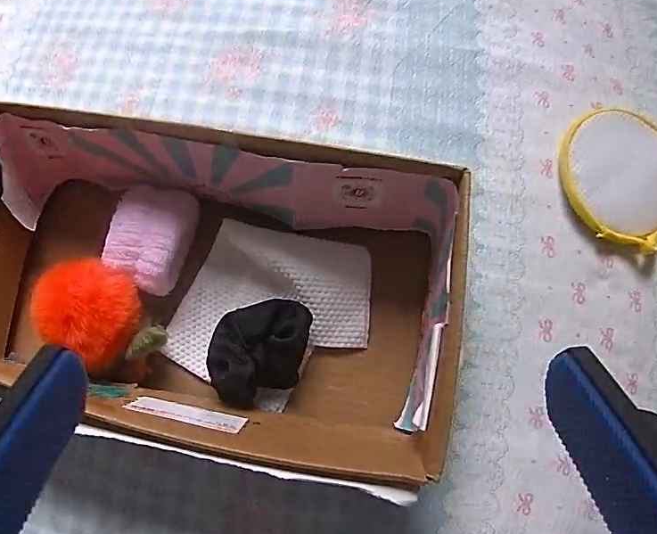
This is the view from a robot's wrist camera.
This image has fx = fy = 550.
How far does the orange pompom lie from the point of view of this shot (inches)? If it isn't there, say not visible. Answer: About 12.3 inches.
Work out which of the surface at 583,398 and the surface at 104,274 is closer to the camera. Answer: It's the surface at 583,398.
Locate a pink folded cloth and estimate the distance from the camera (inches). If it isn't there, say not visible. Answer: 151,248, 13.5 inches
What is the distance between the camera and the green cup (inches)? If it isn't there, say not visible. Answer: not visible
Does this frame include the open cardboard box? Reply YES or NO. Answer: YES
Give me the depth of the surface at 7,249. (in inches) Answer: 13.9 inches from the camera.
